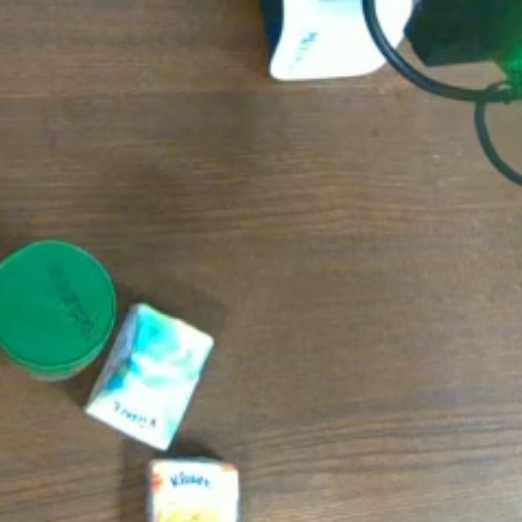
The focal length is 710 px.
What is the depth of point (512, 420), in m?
0.497
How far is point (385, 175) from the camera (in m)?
0.507
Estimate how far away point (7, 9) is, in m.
0.469
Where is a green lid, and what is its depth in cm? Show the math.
Pixel: (51, 300)
Edge pixels: (51, 241), (51, 374)
Size in pixels = 374 − 241 = 133 px
Physical size ≈ 6.9 cm
Distance = focal length × physical size / size in pixels = 710 × 6.9 / 133 = 36.8 cm
